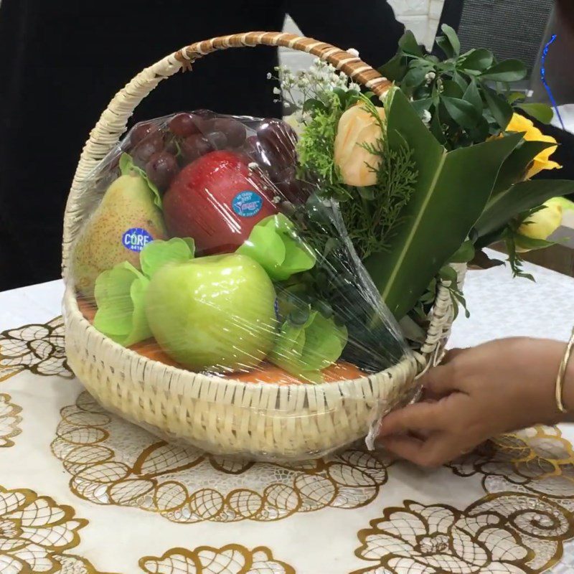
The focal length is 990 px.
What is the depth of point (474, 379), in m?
0.61
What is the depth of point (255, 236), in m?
0.64
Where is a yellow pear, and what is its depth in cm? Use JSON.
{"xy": [116, 231], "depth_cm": 67.5}
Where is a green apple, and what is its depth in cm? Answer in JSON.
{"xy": [213, 312], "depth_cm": 60.5}
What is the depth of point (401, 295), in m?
0.64
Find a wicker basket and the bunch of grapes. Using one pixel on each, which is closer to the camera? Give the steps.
Wicker basket: pixel (217, 397), depth ≈ 59.9 cm
Bunch of grapes: pixel (214, 137), depth ≈ 69.3 cm
Compare the depths: 59.9 < 69.3
Closer to the camera: wicker basket
